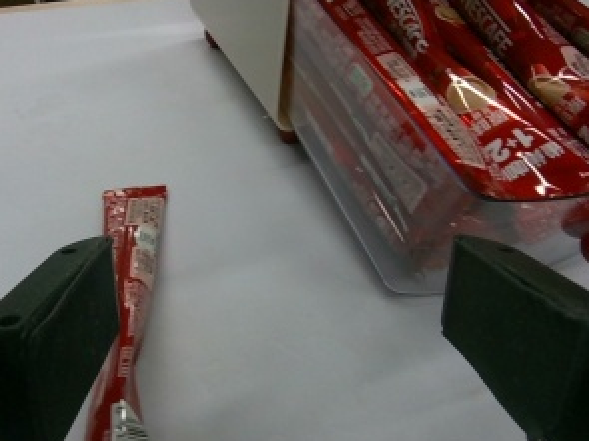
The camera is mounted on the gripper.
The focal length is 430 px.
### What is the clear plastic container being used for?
Holding the packets

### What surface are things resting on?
A plain white surface

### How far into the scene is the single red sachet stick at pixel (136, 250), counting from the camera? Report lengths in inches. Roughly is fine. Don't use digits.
Six inches

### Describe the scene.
A narrow red packet lies on a white surface between two dark gripper fingers. To the right, a clear plastic container holds several red Nescafé 1+2 packets. Part of a cream-coloured boxy object stands behind it on small feet.

